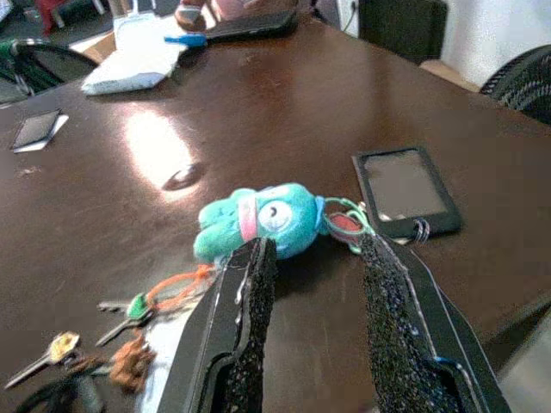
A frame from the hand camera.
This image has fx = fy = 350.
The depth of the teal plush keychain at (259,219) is 23.3 cm.
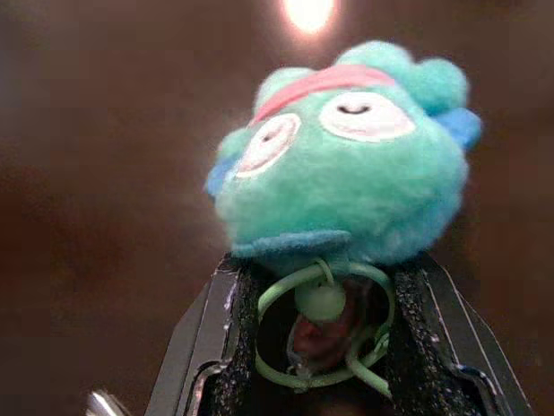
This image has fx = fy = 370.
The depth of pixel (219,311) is 7.6 cm.
